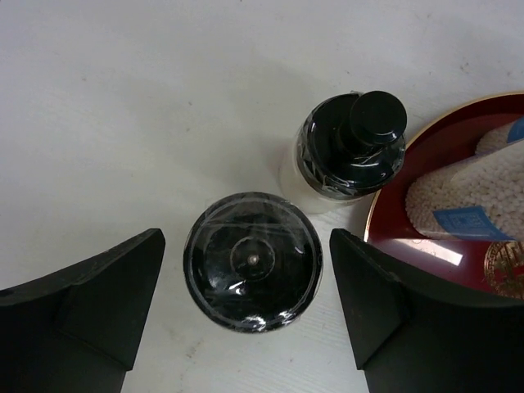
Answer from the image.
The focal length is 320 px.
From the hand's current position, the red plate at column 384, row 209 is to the right.
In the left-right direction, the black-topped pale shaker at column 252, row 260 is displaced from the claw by 0.003 metres to the right.
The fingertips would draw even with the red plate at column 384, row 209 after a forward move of 0.086 metres.
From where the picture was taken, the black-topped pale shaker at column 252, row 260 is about 0.142 metres away.
